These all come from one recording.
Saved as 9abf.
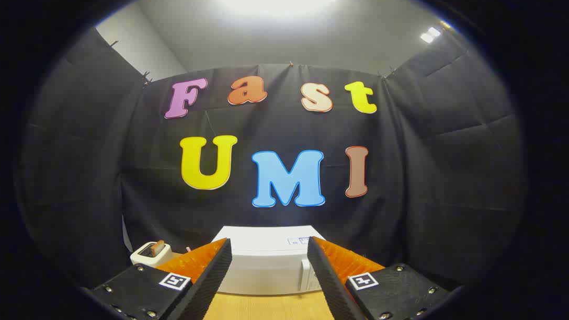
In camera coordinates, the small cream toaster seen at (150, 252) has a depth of 40 cm.
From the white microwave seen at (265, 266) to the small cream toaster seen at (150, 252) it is 45 cm.
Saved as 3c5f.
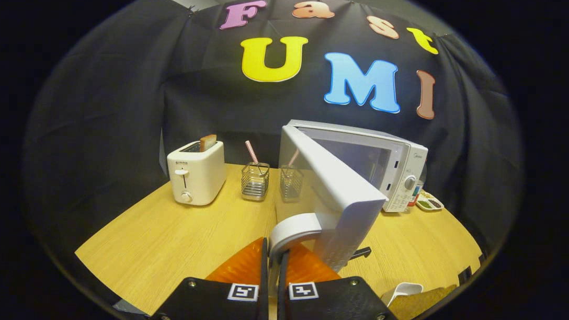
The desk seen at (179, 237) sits 30 cm from the camera.
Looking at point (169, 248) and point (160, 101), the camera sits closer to point (169, 248).
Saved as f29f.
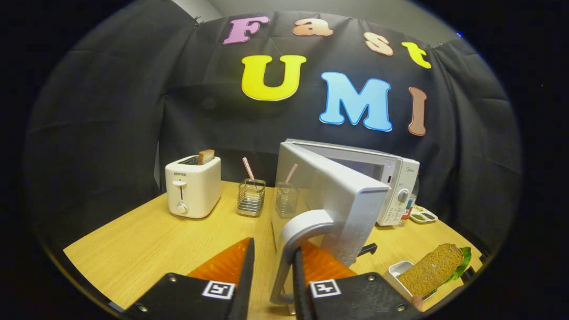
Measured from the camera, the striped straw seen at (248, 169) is 58 cm away.
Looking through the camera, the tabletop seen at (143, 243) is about 25 cm away.
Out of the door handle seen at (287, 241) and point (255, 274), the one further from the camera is point (255, 274).
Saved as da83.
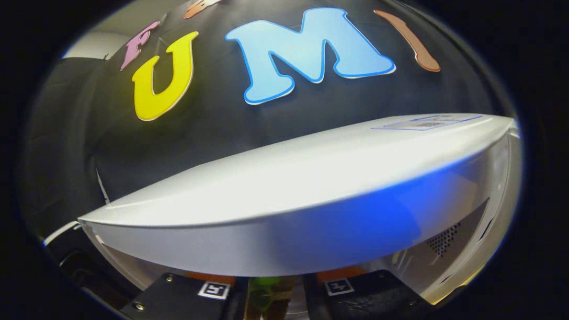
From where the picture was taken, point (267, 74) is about 33 cm away.
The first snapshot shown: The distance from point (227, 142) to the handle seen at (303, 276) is 76 cm.
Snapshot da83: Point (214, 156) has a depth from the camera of 38 cm.
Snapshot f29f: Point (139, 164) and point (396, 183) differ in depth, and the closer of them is point (396, 183).
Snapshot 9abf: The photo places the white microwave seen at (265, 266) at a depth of 42 cm.
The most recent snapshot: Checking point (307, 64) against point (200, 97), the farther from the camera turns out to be point (200, 97).
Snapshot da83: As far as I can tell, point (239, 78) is 34 cm from the camera.
